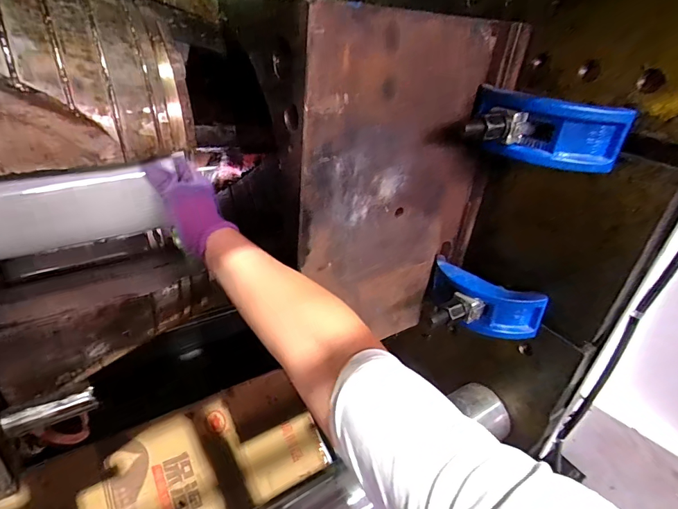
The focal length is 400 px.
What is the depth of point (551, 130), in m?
0.474
